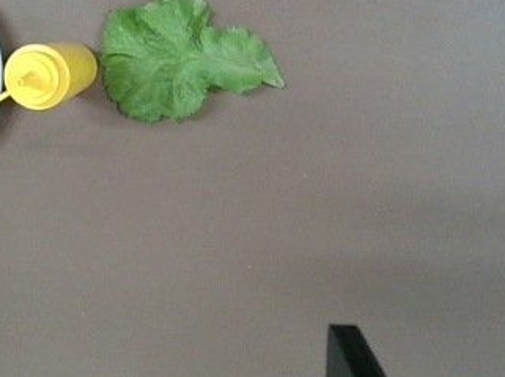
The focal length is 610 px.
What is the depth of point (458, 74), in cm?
57.0
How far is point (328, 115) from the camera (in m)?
0.578
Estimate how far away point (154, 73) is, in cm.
56.6
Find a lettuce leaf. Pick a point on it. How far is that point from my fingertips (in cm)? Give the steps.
Where the fingertips would meet: at (154, 338), depth ≈ 16.4 cm
Lettuce leaf: at (164, 58), depth ≈ 56.4 cm
Forward = object depth − fingertip depth = 56.4 − 16.4 = 40.0 cm
Right of the fingertips ≈ -1.7 cm
Down from the fingertips ≈ -11.4 cm
Straight-line distance = √(forward² + right² + down²) = √(40.0² + (-1.7)² + (-11.4)²) = 41.6 cm
